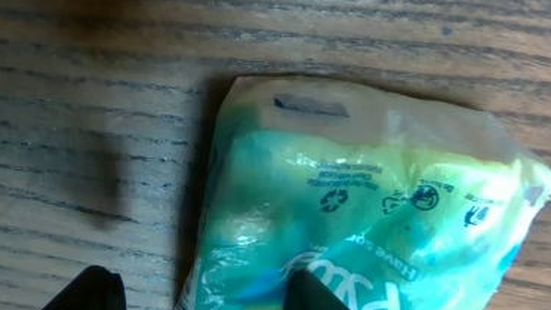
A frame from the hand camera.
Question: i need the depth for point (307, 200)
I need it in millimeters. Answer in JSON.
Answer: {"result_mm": 81}

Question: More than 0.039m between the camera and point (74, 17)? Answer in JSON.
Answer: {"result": true}

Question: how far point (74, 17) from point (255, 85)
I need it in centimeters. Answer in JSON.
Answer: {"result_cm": 3.4}

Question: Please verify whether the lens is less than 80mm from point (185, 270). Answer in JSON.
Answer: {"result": false}

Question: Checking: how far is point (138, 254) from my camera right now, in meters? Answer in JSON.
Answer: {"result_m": 0.108}

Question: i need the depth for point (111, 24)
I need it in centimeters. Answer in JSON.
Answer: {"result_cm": 7.8}

